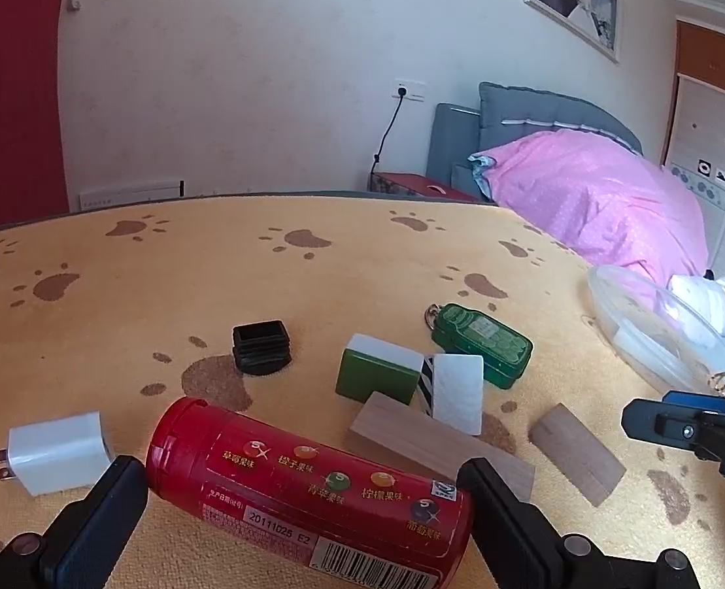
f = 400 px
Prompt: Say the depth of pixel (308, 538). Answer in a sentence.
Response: By my estimate, pixel (308, 538) is 8.7 cm from the camera.

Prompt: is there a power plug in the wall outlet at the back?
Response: Yes, a black plug with a cord is in the wall outlet.

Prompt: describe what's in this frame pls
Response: A gripper is at a red cylindrical container on a tan paw-print cloth, with small blocks, a white plug adapter and a green item around it, and a bed with pink bedding behind.

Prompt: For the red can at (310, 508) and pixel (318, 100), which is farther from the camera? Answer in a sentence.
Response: In this photo, of the red can at (310, 508) and pixel (318, 100), the more distant one is pixel (318, 100).

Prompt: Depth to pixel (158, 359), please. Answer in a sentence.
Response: The distance between the camera and pixel (158, 359) comes out to 20.1 cm.

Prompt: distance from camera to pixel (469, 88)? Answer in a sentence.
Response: Pixel (469, 88) sits 176.2 cm from the camera.

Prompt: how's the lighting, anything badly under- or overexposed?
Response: Lighting is soft and fairly even, and the items on the table are easy to make out.

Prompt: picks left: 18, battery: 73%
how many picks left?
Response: 18 picks

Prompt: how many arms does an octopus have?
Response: Eight arms

